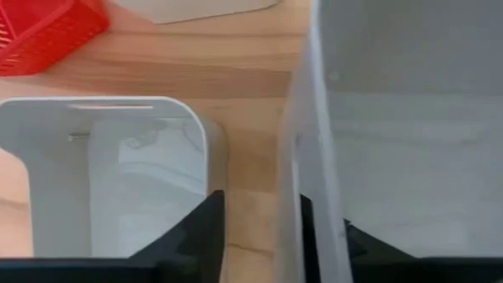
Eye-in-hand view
Only counting the approach direction, the red basket near (13, 51) is forward of the fingertip plane by four inches.
The side offset from the fingertips to the red basket near (13, 51) works out to six inches to the left.
